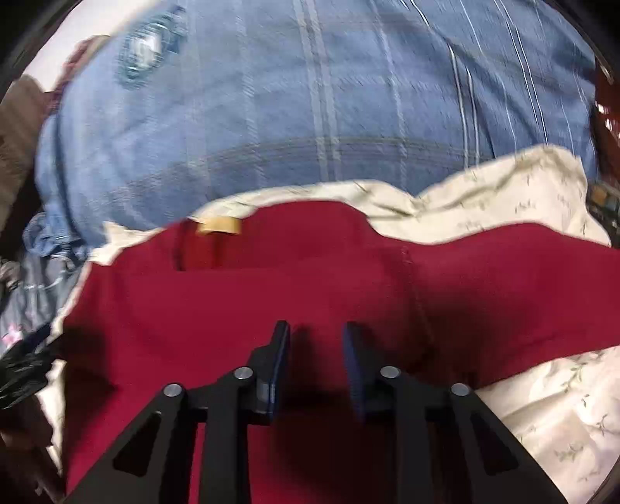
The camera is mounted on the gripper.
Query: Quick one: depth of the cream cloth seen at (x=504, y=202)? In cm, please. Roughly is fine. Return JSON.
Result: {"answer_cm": 17}
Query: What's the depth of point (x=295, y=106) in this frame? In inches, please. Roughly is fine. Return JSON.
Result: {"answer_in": 8}
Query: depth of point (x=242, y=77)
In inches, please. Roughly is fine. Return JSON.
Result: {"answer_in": 8}
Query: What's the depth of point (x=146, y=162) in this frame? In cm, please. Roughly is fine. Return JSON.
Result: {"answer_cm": 25}
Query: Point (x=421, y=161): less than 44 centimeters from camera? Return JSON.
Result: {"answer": true}
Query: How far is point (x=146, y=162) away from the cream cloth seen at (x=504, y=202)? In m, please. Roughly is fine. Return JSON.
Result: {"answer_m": 0.44}
